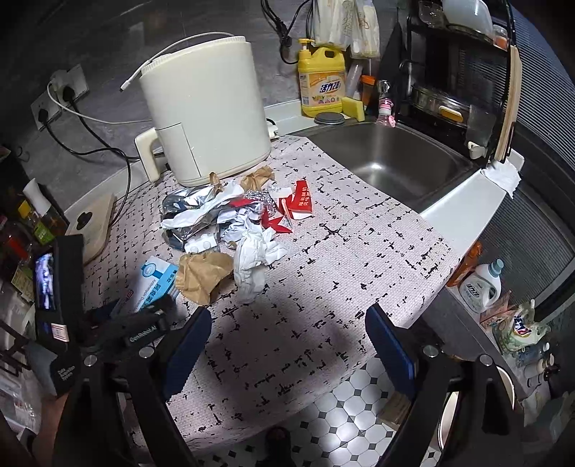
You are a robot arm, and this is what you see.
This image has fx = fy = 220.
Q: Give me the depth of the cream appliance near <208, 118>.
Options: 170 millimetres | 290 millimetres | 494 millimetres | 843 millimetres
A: 290 millimetres
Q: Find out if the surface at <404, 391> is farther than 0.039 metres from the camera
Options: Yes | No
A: Yes
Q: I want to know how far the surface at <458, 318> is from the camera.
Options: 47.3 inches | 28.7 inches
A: 28.7 inches
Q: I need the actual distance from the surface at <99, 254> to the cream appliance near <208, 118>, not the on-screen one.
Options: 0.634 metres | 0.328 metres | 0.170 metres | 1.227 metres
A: 0.328 metres
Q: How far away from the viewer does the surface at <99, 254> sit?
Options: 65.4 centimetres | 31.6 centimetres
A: 31.6 centimetres
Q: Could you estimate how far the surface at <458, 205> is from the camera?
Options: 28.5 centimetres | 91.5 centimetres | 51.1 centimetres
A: 28.5 centimetres
